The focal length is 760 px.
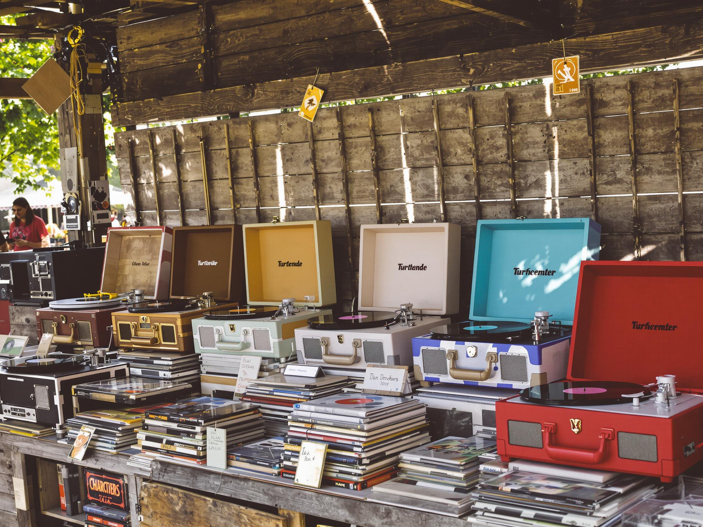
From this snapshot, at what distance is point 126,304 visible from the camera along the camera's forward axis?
4.26m

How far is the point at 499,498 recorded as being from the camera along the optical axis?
211 centimetres

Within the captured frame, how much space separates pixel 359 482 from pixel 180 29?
10.9 ft

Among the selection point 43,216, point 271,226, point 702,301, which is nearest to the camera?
point 702,301

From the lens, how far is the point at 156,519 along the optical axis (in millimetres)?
3107

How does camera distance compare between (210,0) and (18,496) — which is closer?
(18,496)

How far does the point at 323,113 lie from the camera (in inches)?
163

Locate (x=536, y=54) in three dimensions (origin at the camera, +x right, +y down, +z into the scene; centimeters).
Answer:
(82, -93, 341)

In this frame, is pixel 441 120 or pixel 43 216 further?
pixel 43 216

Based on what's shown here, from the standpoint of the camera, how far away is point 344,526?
2.75 metres

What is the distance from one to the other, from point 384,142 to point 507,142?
27.1 inches

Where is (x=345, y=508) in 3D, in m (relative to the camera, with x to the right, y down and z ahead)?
(-0.02, 0.80, 2.49)

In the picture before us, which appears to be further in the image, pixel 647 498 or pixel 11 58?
pixel 11 58

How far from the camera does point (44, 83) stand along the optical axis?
495 centimetres

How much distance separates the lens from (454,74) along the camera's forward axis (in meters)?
3.64

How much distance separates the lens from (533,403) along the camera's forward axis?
2.26m

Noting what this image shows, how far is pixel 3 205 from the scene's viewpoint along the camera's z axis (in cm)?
1971

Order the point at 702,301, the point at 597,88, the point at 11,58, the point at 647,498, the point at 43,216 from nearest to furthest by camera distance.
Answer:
the point at 647,498 → the point at 702,301 → the point at 597,88 → the point at 11,58 → the point at 43,216

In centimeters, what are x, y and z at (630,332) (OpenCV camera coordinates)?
(99, 24, 270)

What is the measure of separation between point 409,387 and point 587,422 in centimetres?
90

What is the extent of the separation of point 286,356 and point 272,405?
14.0 inches

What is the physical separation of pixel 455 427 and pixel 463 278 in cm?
103
